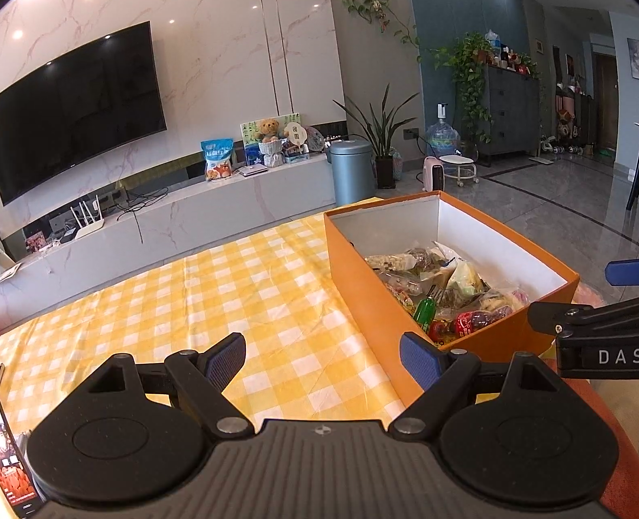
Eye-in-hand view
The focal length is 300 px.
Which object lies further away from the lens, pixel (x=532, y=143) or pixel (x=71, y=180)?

I'd go with pixel (x=532, y=143).

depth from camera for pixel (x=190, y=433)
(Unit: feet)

Maybe 0.2 feet.

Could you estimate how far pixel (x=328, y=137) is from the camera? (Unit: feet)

Depth: 6.2 feet.

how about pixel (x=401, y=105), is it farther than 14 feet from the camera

Nope.

